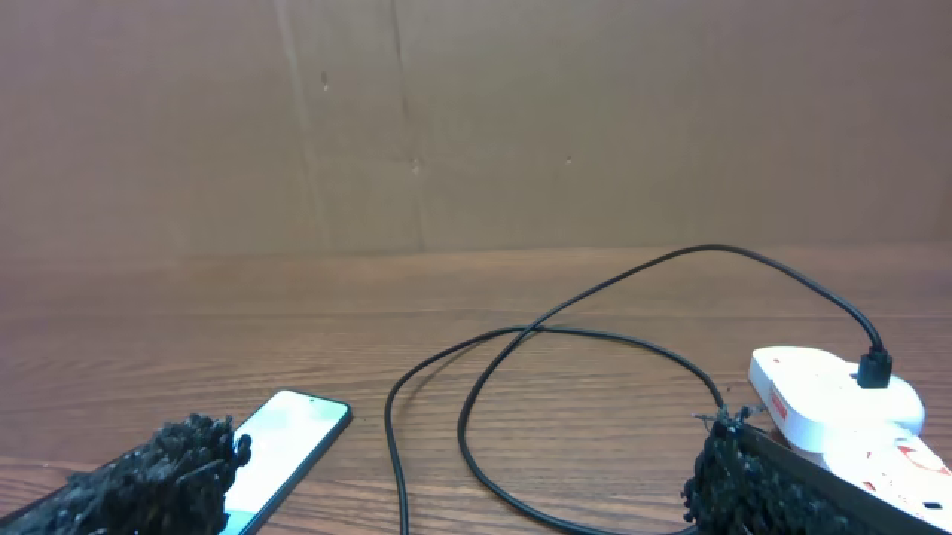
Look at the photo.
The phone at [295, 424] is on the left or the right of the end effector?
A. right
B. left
B
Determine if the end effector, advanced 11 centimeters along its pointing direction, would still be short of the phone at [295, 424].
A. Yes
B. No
A
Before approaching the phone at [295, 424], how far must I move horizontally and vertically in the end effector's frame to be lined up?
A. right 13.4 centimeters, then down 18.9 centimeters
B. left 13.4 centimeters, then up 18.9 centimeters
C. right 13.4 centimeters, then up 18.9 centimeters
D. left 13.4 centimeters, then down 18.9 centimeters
D
